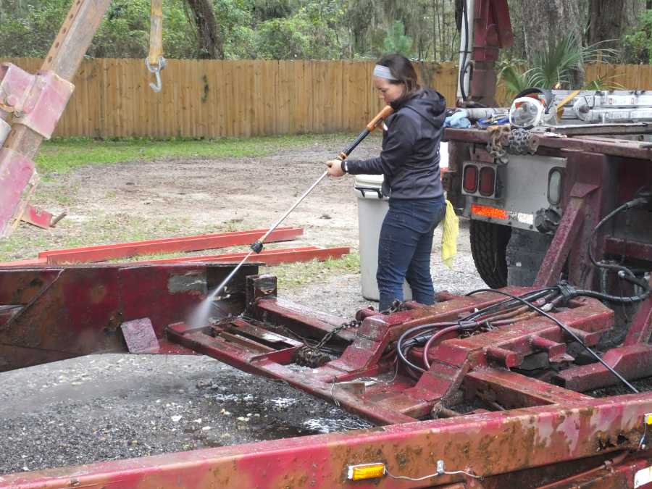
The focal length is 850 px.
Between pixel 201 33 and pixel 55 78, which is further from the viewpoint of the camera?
pixel 201 33

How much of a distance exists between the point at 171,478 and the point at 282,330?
98.5 inches

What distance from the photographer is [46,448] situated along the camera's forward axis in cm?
409

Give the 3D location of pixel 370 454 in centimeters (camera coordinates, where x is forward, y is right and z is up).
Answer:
(253, 13, -63)

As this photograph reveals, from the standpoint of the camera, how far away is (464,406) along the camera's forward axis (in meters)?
3.49

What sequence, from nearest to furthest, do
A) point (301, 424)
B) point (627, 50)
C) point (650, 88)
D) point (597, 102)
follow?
point (301, 424), point (597, 102), point (650, 88), point (627, 50)

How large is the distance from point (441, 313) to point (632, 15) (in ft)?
85.6

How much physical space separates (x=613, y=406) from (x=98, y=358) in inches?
142

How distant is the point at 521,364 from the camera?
3564 mm

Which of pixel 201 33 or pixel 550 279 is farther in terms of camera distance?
pixel 201 33

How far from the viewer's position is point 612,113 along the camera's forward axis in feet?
18.7

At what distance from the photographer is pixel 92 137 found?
22.8 metres

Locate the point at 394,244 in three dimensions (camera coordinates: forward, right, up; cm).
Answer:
(511, 41, 0)

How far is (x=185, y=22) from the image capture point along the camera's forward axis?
31.7 metres

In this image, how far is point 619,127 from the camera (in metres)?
5.20

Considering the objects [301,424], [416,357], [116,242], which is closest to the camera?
[416,357]

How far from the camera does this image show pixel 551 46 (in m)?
12.6

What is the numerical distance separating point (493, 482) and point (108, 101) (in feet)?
70.6

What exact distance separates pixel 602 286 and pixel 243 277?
2001 millimetres

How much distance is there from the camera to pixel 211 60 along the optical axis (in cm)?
2369

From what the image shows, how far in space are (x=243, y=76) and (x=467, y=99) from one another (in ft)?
59.1

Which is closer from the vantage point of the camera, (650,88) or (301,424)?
(301,424)

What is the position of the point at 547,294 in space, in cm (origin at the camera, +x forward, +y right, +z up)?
(417, 109, -25)
